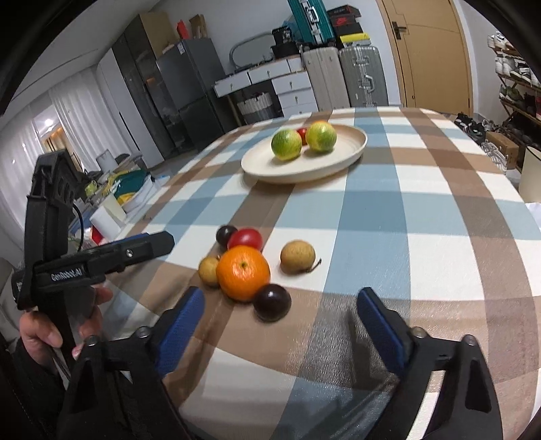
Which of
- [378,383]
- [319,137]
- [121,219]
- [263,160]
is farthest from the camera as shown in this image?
[121,219]

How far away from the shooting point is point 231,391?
0.108 meters

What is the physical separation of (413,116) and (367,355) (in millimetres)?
514

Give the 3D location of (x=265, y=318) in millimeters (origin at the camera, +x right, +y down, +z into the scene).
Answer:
(-10, 58, 135)

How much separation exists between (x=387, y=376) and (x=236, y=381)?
9.8 cm

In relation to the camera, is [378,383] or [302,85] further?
[302,85]

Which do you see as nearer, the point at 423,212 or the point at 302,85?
the point at 423,212

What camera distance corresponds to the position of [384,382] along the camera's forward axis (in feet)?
0.287

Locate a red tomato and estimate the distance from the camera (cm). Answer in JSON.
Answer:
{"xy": [245, 238], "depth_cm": 17.6}

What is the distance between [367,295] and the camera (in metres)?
0.100

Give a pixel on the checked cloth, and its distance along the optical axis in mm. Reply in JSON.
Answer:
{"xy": [422, 210], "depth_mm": 170}

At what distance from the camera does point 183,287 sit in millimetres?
191

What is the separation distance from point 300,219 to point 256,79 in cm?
195.3

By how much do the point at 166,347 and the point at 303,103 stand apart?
6.576ft

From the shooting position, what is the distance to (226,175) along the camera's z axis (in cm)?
35.6

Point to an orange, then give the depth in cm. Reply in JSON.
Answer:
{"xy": [242, 272], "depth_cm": 14.2}

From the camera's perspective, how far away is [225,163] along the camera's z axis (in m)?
0.411

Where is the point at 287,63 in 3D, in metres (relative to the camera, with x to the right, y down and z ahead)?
(0.066, -1.499, 1.369)

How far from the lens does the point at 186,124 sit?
205.3 cm

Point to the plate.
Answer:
[324, 165]

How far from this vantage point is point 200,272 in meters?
0.167
